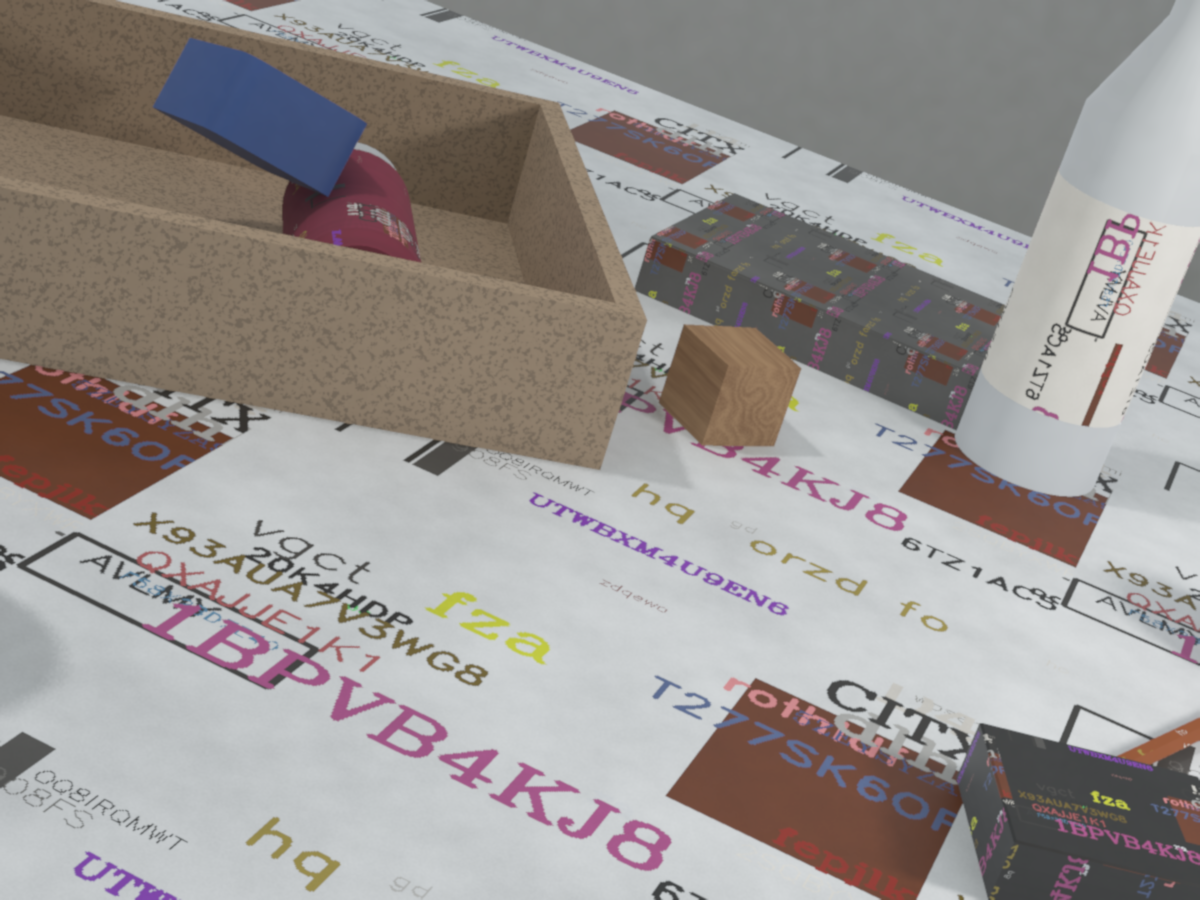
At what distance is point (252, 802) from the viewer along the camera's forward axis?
65.2 cm

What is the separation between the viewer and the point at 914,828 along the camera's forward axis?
29.34 inches

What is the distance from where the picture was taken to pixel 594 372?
35.98 inches

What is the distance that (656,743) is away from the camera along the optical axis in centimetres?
74.8

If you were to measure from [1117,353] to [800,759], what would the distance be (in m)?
0.356

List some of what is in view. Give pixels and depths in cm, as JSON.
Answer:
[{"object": "book", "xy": [826, 303], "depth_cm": 112.3}, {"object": "block", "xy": [729, 386], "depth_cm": 98.1}]

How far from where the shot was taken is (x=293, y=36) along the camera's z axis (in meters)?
1.408

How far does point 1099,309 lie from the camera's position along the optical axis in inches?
40.00

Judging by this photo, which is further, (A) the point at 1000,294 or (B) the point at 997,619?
(A) the point at 1000,294

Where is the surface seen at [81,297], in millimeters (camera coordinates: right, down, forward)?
(-214, -63, 864)

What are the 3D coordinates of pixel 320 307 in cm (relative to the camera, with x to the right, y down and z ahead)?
(-11.8, -6.0, 88.1)

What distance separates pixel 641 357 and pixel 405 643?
0.343m

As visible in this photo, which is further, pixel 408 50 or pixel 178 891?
pixel 408 50

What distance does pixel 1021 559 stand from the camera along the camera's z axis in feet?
3.209

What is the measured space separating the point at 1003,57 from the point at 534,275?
9.839ft

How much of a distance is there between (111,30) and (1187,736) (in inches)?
25.61

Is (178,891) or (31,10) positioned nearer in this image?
(178,891)

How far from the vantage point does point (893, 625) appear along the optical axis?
2.892ft
